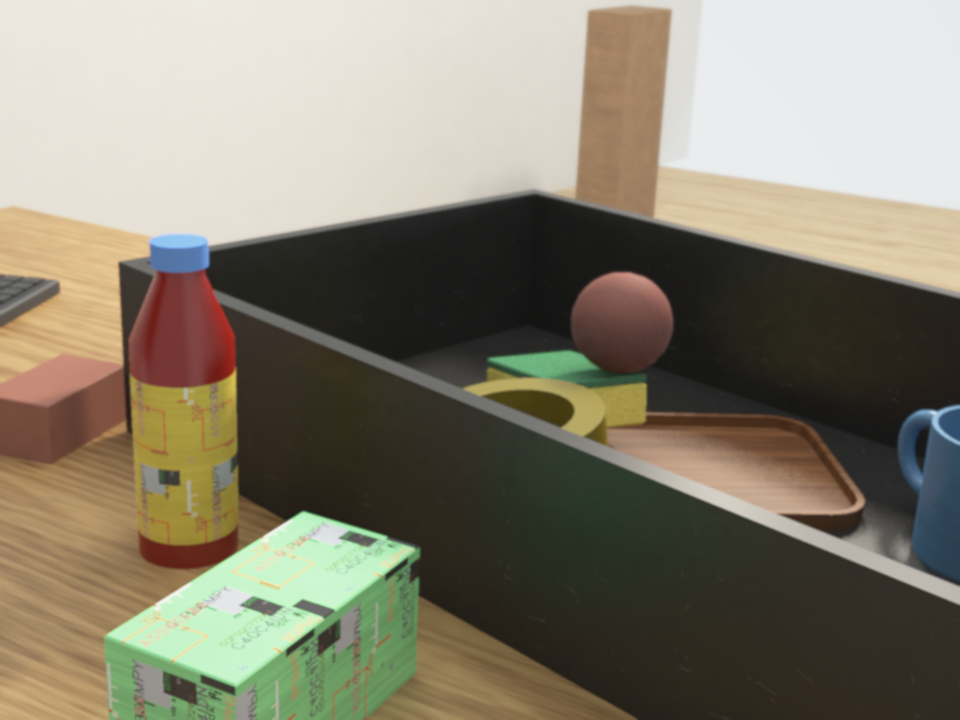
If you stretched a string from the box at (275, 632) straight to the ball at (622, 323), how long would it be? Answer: 37.6 centimetres
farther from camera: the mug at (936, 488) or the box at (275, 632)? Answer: the mug
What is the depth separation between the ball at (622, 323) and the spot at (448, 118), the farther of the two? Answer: 366.1 centimetres
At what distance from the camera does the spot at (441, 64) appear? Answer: 440.9 centimetres
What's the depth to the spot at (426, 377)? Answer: 68.4 centimetres
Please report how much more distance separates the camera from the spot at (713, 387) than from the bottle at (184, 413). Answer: 33.1 centimetres
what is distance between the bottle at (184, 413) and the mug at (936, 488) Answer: 42.0 centimetres
